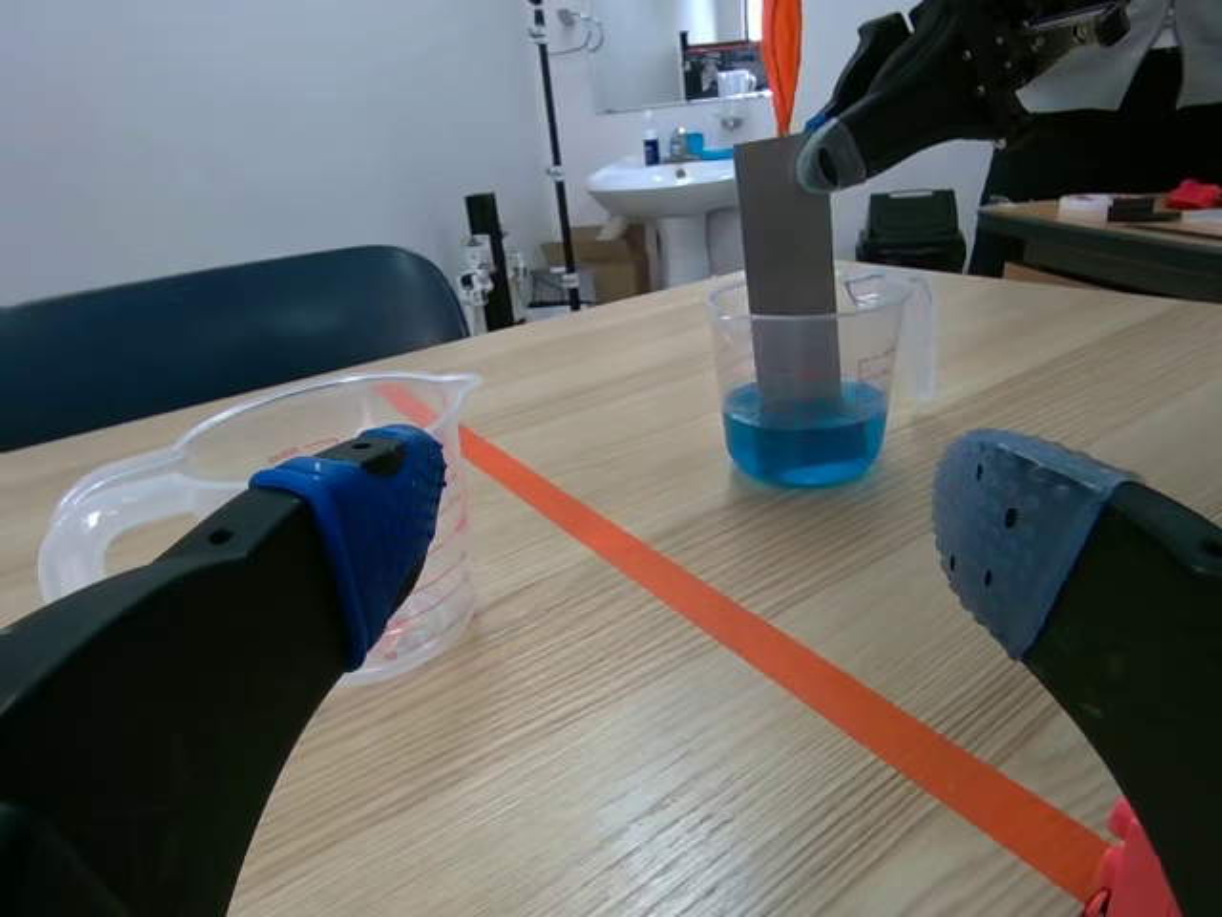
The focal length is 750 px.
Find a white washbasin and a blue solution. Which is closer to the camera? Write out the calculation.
White washbasin: at (684, 190), depth ≈ 245.9 cm
Blue solution: at (808, 444), depth ≈ 34.0 cm
Comparison: 34.0 < 245.9
Answer: blue solution
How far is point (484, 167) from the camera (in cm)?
231.9
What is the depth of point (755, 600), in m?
0.281
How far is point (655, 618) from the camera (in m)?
0.276
